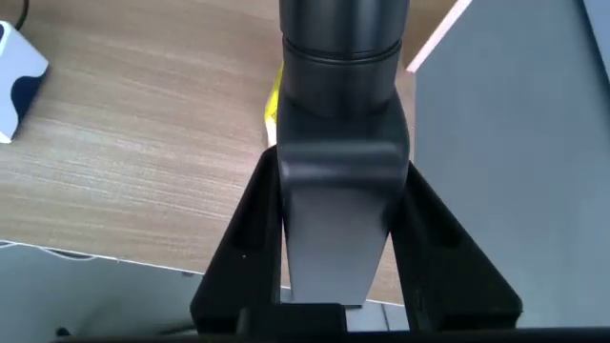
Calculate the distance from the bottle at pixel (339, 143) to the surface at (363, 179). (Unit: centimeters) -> 1.2
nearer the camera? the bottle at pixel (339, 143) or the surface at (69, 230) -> bottle at pixel (339, 143)
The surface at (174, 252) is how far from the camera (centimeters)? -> 33.6
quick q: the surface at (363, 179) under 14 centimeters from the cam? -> Yes
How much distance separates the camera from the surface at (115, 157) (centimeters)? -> 35.6
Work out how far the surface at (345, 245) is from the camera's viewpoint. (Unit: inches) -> 4.2
